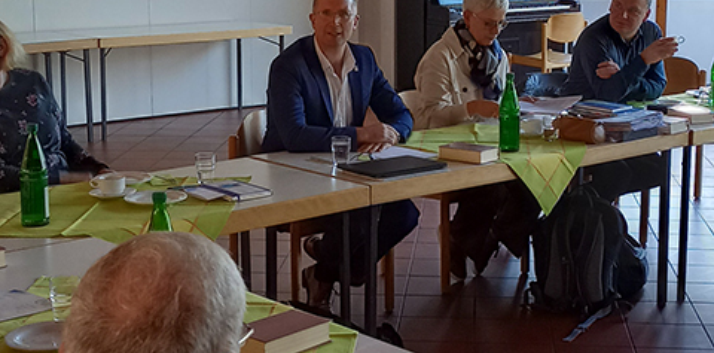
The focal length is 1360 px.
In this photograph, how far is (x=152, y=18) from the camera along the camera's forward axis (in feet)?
34.1

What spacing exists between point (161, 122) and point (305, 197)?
21.0ft

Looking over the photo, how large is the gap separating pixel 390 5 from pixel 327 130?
616 cm

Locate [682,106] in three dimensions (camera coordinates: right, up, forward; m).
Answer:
(1.37, 0.29, 5.74)

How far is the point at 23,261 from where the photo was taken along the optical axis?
3.47 m

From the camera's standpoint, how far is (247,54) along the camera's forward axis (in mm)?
11091

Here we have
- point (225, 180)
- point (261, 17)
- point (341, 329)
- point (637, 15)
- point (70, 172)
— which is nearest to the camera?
point (341, 329)

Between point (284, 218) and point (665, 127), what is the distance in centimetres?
189

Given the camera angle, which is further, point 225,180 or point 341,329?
point 225,180

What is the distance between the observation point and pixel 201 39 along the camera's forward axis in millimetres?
9619

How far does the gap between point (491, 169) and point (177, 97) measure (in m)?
6.36

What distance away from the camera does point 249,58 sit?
11.1 meters

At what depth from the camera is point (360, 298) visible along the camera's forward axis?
5.65 metres

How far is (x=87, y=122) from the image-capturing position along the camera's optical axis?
31.2 feet

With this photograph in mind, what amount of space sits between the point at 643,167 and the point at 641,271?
47 cm

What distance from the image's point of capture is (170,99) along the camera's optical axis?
10632 millimetres

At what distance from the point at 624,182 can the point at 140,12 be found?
5536 mm

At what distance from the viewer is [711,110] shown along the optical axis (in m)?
5.65

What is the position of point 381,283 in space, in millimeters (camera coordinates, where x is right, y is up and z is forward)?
(107, -467, 5892)

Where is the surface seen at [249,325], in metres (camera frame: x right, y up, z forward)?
(-0.22, -0.30, 2.77)

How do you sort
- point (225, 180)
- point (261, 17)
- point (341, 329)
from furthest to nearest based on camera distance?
point (261, 17), point (225, 180), point (341, 329)

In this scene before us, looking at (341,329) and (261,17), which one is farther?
(261,17)
